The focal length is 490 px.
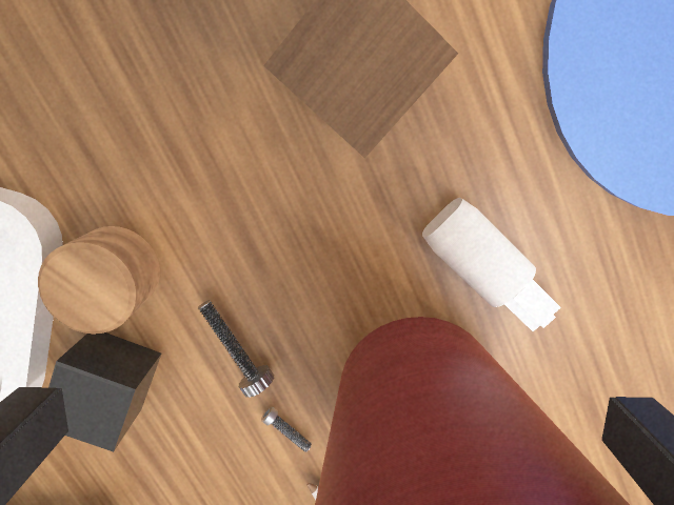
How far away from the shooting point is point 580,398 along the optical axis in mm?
175

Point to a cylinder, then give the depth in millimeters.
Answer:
(98, 279), 139 millimeters

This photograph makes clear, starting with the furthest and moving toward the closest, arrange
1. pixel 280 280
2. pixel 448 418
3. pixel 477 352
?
pixel 280 280 → pixel 477 352 → pixel 448 418

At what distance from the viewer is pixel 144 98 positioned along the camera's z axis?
147mm

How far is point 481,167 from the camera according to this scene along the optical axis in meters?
0.153

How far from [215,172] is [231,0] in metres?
0.049

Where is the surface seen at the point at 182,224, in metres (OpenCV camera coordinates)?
(-0.050, -0.009, 0.158)

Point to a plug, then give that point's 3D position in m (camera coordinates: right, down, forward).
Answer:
[489,263], at (0.046, 0.003, 0.149)

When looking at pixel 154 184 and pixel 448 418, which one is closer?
pixel 448 418

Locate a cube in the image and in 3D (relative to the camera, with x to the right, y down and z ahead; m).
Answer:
[360, 64], at (0.006, -0.044, 0.114)

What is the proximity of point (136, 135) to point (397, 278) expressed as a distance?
0.094 metres

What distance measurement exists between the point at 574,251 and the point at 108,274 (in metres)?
0.144

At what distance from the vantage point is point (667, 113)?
5.66 inches

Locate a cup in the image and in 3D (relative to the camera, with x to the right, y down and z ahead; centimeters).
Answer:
(445, 429), at (2.2, 3.5, 9.7)

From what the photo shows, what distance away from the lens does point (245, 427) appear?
0.179 meters

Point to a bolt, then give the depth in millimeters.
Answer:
(237, 351), 162 millimeters

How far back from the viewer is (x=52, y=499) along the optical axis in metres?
0.189

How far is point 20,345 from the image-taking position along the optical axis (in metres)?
0.158

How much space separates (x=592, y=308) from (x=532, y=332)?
2.1cm

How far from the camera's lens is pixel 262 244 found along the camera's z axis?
16.0cm

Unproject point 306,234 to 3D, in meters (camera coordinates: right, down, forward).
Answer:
(-0.010, -0.006, 0.159)

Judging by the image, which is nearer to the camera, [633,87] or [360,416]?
[360,416]
